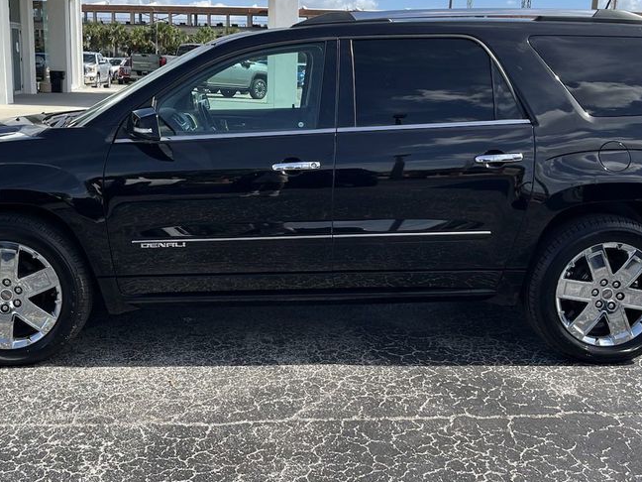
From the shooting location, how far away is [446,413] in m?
3.55

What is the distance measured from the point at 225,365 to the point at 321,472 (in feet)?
3.73

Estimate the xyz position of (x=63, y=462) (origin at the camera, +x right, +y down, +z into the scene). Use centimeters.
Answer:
(-107, 92, 304)

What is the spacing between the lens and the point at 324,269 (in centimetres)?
393

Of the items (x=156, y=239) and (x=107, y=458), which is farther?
(x=156, y=239)

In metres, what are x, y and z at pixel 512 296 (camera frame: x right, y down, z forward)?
(1.07, 0.30, 4.15)

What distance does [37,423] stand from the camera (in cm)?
334

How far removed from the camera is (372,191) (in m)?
3.83

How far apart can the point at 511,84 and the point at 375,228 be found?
1.09m

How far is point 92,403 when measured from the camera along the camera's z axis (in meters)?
3.55

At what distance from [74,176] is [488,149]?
2.17 m

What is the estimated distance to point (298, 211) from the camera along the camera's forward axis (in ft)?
12.5

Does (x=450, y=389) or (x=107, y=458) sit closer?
(x=107, y=458)

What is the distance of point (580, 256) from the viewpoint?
4035 millimetres

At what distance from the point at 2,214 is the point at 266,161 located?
1409 mm

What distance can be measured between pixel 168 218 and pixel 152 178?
0.23m

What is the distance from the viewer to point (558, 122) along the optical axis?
3.95 m

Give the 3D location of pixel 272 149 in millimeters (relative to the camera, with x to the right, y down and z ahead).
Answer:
(-252, -480, 3778)

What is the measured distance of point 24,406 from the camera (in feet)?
11.5

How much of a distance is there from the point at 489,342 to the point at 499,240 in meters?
0.76
